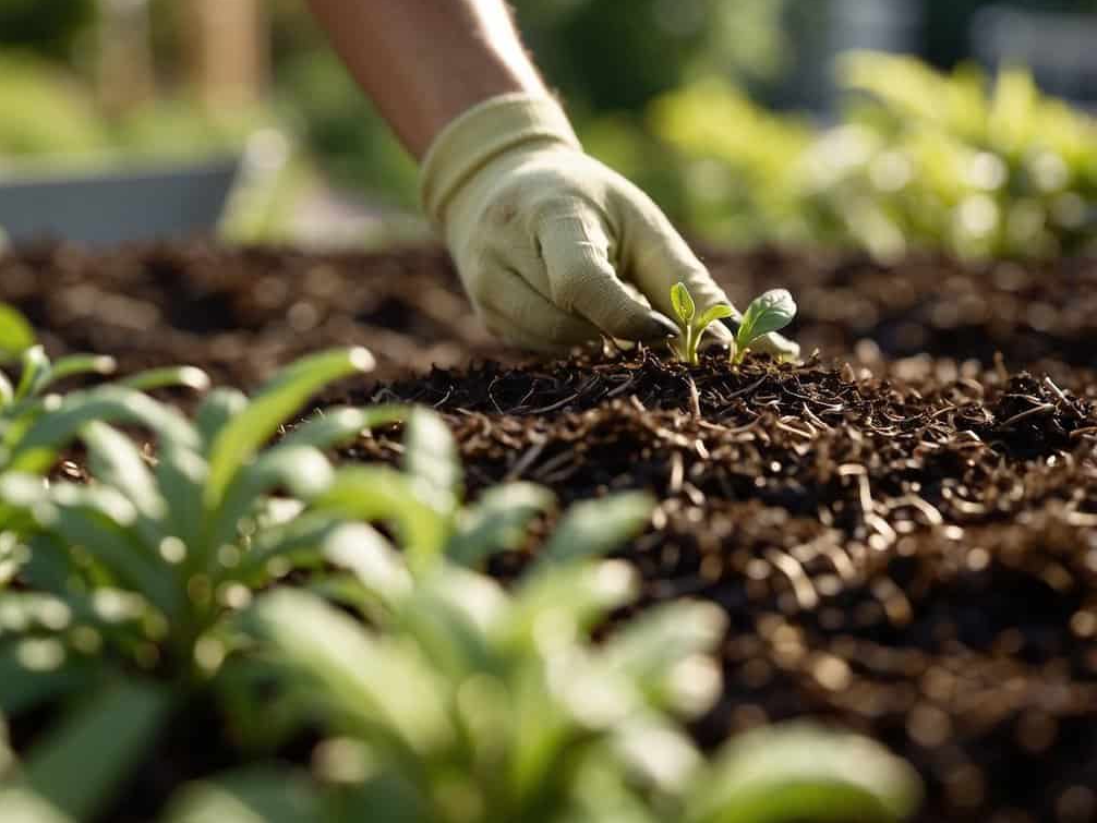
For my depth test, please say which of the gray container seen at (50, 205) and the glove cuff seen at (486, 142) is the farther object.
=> The gray container
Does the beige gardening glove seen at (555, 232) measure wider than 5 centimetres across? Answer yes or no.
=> Yes
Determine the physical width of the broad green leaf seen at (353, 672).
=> Approximately 2.9 centimetres
